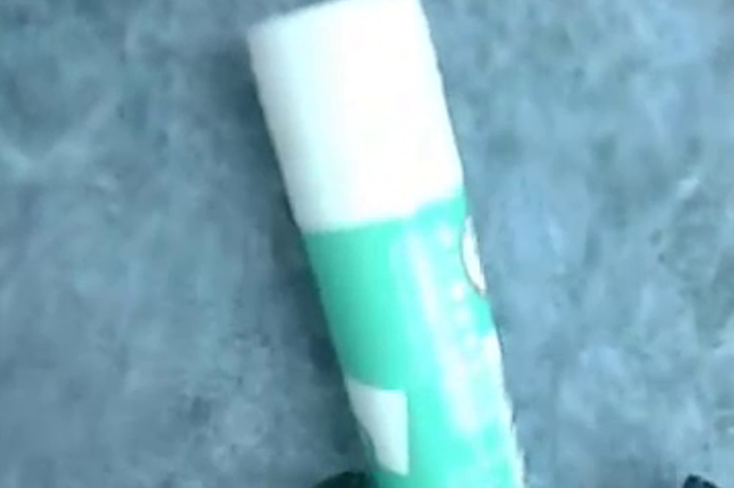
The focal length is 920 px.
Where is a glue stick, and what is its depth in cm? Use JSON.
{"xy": [404, 324], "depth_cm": 10.6}
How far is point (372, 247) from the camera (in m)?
0.103
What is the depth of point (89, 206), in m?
0.118
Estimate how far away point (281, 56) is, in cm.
10.0
